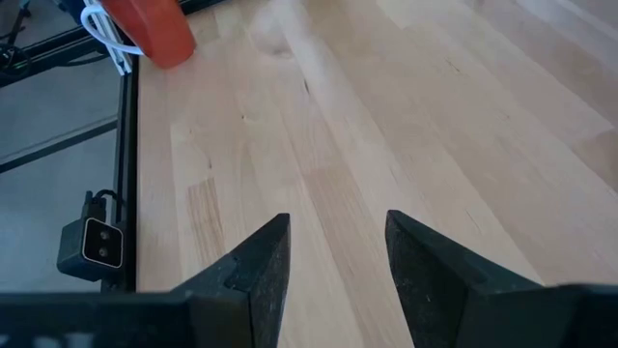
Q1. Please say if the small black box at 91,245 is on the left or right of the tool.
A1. left

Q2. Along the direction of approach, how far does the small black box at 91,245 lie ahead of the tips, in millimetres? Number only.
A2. 145

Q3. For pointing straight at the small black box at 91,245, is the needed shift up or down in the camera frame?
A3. down

